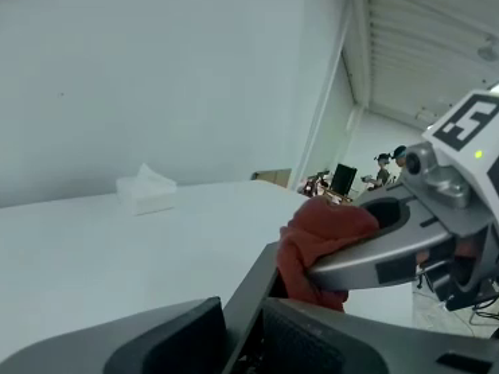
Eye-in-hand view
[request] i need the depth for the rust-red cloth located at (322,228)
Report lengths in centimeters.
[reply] About 14.6 centimeters
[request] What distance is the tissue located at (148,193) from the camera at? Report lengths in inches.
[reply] About 14.6 inches
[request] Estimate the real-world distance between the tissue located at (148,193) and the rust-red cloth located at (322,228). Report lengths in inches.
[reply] About 12.9 inches
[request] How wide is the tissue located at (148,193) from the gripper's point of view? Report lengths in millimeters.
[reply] About 113 millimeters
